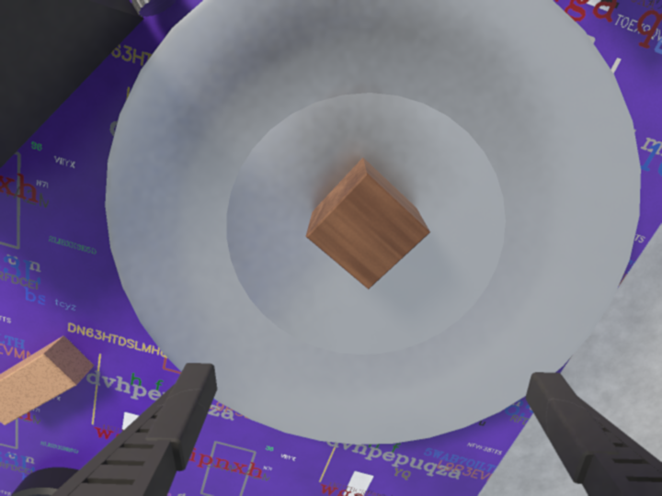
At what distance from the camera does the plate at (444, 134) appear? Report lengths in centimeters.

20.0

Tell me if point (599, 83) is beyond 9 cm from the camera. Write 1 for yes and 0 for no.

1

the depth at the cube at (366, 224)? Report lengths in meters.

0.177

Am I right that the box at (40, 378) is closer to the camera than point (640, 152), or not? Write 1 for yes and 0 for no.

0

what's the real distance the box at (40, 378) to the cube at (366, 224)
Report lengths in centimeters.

22.8

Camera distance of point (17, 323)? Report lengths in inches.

10.2

